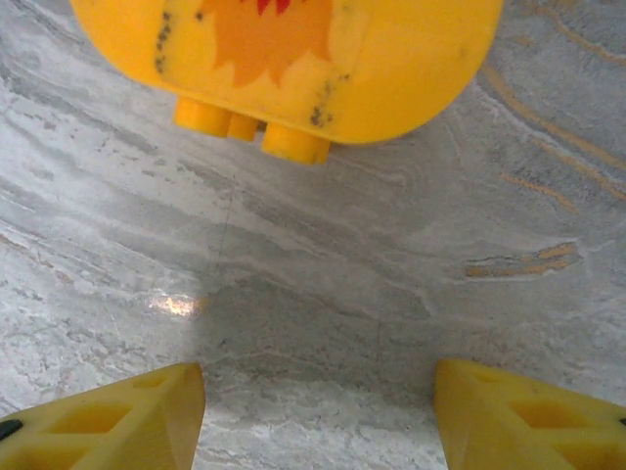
What depth would a depth sensor at the camera report for the spot at pixel (118,178) (millimeters)?

94 millimetres

What depth would a depth sensor at the camera report for the spot at pixel (507,82) (millimeters)?

79 millimetres

What depth would a depth sensor at the camera report for the spot at pixel (112,203) (millimeters)?

96 millimetres

What depth would a depth sensor at the camera report for the spot at pixel (502,333) (millimeters)?

89 millimetres

